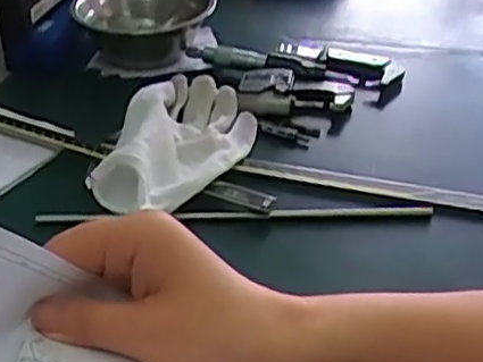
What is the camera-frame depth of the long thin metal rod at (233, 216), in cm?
49.0
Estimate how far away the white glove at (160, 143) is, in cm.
52.9
